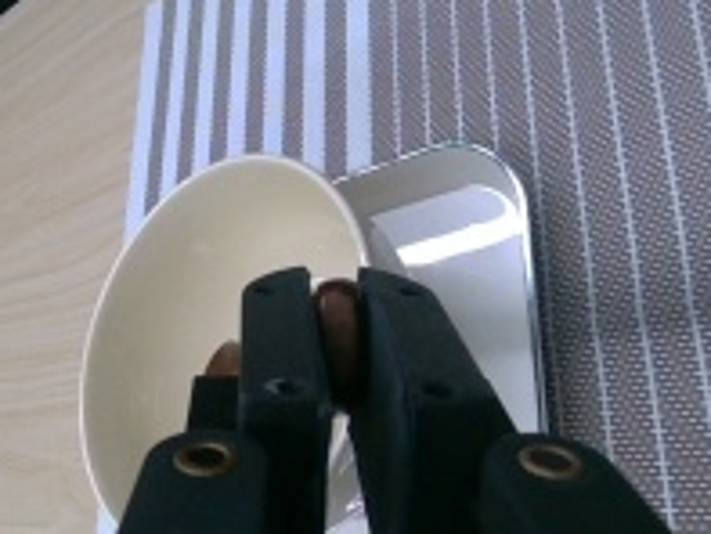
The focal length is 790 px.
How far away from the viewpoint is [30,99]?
0.499m

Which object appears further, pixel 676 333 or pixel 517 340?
pixel 517 340

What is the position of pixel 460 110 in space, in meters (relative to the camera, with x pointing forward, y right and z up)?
(0.284, 0.036, 0.055)

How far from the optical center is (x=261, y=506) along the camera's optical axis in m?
0.065

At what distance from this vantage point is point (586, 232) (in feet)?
0.796

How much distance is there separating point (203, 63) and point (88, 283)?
0.128m

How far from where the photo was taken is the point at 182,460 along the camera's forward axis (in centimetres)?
7.1

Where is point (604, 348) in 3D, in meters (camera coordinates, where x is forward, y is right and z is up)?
(0.230, 0.068, -0.023)

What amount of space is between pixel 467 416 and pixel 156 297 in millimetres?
208

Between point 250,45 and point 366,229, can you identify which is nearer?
point 366,229

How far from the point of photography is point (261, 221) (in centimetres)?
26.0

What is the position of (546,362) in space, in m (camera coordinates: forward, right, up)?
(0.230, 0.053, -0.027)

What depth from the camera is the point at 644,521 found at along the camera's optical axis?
65mm

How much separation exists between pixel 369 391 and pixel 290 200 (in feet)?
0.507

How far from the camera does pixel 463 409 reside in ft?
0.256

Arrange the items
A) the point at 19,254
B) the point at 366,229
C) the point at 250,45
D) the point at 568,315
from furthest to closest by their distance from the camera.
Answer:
the point at 19,254, the point at 250,45, the point at 568,315, the point at 366,229

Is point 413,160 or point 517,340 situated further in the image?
point 413,160

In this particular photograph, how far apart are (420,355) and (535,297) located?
0.151m

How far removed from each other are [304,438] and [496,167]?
0.597 ft

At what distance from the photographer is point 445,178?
10.55 inches

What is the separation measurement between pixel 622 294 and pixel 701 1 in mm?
89

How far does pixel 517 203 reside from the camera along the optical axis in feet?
0.784

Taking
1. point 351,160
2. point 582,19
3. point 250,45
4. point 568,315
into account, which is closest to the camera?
point 568,315
